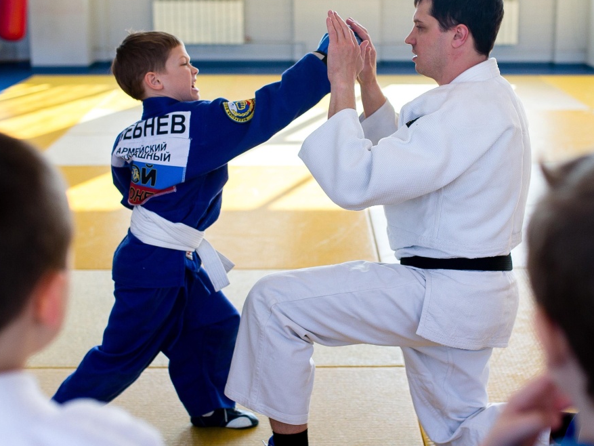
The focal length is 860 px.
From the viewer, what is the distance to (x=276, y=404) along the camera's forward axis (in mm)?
2158

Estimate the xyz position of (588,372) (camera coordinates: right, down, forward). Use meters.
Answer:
(0.31, 0.16, 0.89)

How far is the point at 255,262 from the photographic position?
3.99 m

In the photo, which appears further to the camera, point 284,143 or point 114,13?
point 114,13

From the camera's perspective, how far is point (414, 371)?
2.37 meters

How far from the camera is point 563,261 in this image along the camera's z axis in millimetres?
868

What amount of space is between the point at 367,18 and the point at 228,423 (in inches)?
351

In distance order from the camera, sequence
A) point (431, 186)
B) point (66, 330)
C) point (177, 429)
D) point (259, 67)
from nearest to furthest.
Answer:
1. point (431, 186)
2. point (177, 429)
3. point (66, 330)
4. point (259, 67)

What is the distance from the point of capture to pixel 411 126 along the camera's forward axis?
217cm

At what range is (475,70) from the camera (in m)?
2.31

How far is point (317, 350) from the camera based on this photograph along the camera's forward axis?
3.14 meters

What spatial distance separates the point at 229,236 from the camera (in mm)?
4382

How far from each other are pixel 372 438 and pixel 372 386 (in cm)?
32

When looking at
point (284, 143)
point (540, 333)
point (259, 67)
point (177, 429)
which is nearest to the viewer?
point (540, 333)

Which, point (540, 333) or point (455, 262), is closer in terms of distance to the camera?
point (540, 333)

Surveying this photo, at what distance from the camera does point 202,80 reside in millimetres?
9461

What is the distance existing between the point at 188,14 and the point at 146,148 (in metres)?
9.15

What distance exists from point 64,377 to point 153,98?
1.06 meters

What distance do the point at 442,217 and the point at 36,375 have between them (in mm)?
1534

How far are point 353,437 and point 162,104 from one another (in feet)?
3.62

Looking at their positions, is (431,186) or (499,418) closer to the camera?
(499,418)

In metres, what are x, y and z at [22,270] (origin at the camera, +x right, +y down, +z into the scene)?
(-0.31, 0.05, 0.98)

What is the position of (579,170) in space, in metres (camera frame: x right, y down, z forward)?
(0.30, -0.06, 0.91)
